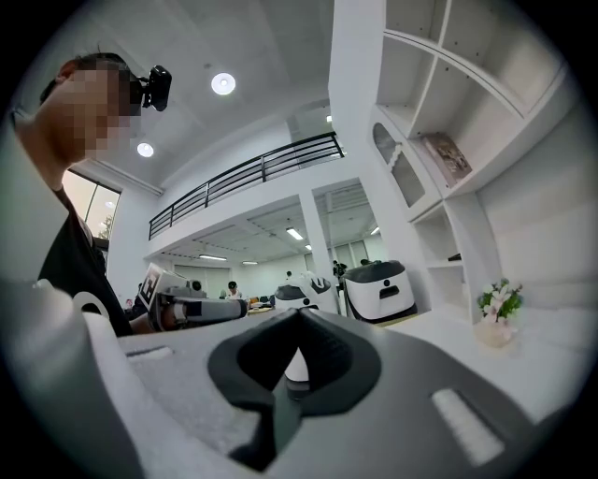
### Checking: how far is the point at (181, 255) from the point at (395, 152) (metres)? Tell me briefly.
Just about 6.4 m.

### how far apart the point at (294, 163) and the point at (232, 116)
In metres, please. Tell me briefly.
Just about 2.5 m.

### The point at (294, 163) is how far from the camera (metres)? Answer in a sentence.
I'd estimate 2.6 m.

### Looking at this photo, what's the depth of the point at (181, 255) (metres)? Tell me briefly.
Looks like 4.4 m.

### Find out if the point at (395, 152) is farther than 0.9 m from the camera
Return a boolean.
false

